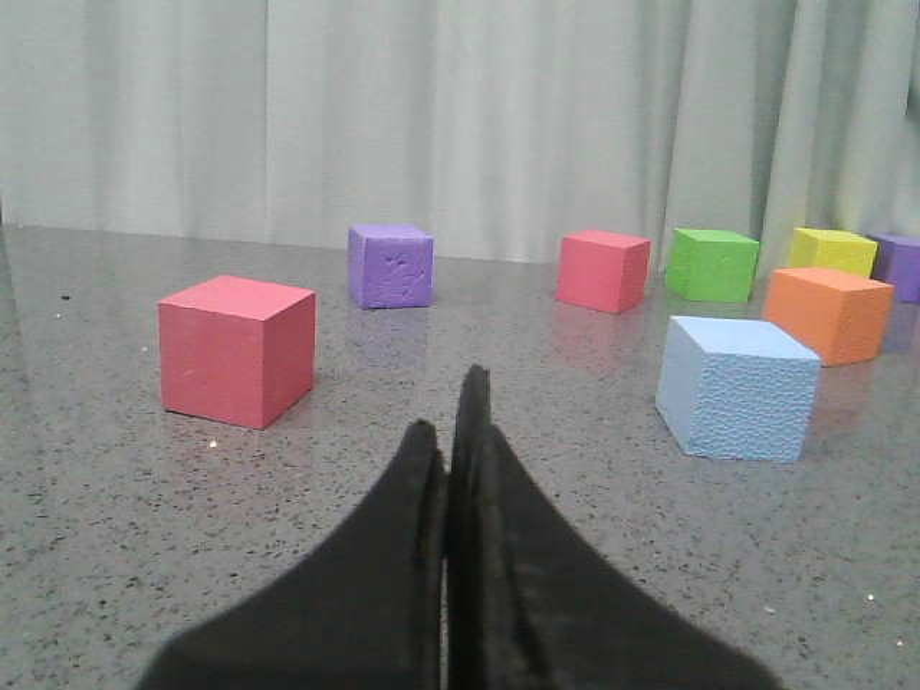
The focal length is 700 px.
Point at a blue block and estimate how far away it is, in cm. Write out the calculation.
Position in the image: (739, 380)
Endpoints: (659, 376), (813, 402)
Size in pixels = √((813 − 659)² + (402 − 376)²) = 156 px
Actual size ≈ 8.2 cm
Depth = focal length × actual size ÷ size in pixels = 700 × 8.2 ÷ 156 = 36.8 cm
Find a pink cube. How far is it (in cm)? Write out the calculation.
Position in the image: (237, 337)
Endpoints: (160, 349), (314, 354)
Size in pixels = √((314 − 160)² + (354 − 349)²) = 154 px
Actual size ≈ 8.1 cm
Depth = focal length × actual size ÷ size in pixels = 700 × 8.1 ÷ 154 = 36.8 cm
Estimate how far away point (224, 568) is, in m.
0.26
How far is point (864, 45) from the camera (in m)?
0.73
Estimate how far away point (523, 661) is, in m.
0.06
